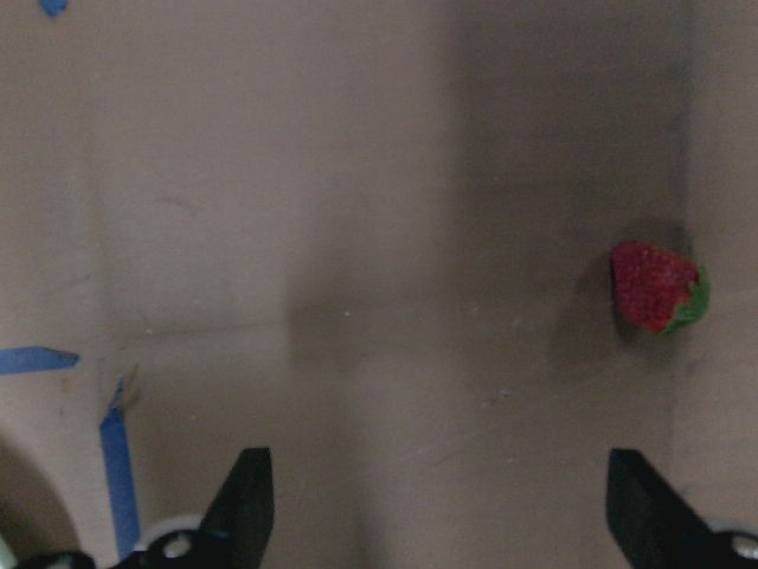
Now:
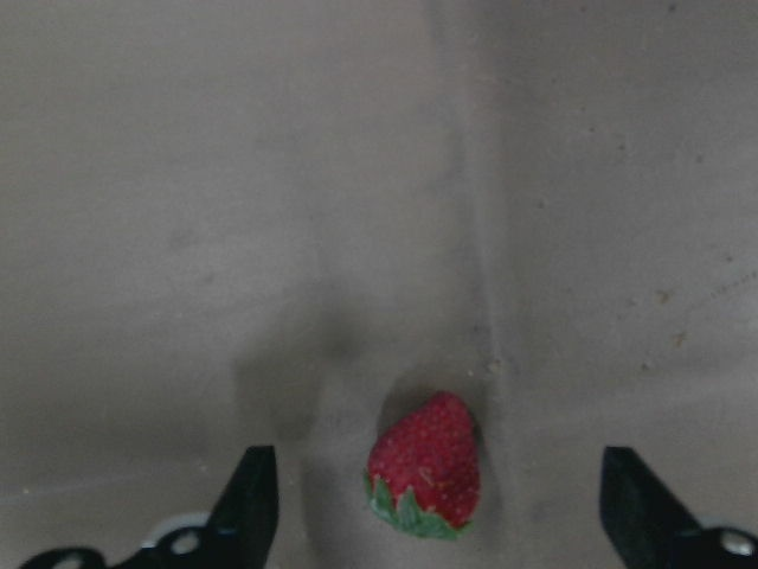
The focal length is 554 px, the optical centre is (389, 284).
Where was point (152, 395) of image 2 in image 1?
[487, 220]
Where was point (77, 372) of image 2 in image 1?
[443, 198]
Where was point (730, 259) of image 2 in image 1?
out of view
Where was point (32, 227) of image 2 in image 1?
[438, 91]
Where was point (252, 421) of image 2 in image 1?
[547, 247]
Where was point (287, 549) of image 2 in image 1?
[549, 345]
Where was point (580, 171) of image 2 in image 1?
out of view
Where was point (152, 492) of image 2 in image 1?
[471, 292]
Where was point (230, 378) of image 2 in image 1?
[539, 214]
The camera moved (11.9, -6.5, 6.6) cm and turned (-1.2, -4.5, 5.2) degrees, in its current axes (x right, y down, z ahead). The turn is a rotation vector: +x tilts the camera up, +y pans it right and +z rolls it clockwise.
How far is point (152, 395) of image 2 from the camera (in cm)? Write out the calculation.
Match in image 1: (487, 220)
Lens distortion: small
With the camera's turn undone = (487, 220) rotated by (1.2, 4.5, -5.2) degrees = (526, 196)
Disparity in x = 526 - 152 = 374 px
Pixels from centre = 526 - 389 = 137 px
Depth = (focal length × move right - pixels from centre × move ahead) / disparity = (554 × 11.9 - 137 × 6.6) / 374 = (6592.6 - 904.2) / 374 = 5688.4 / 374 = 15.2 cm
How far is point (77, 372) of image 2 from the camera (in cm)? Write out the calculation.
Match in image 1: (443, 198)
Lens distortion: small
With the camera's turn undone = (443, 198) rotated by (1.2, 4.5, -5.2) degrees = (479, 179)
Disparity in x = 479 - 77 = 402 px
Pixels from centre = 479 - 389 = 90 px
Depth = (focal length × move right - pixels from centre × move ahead) / disparity = (554 × 11.9 - 90 × 6.6) / 402 = (6592.6 - 594) / 402 = 5998.6 / 402 = 14.9 cm
